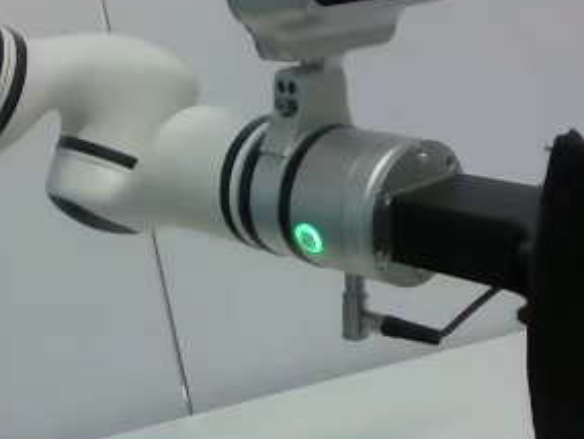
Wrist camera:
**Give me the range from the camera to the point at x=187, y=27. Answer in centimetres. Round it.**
Maybe 89 cm.

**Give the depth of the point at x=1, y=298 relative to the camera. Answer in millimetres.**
Depth: 881 mm.

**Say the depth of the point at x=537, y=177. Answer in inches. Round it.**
Looks like 39 in.

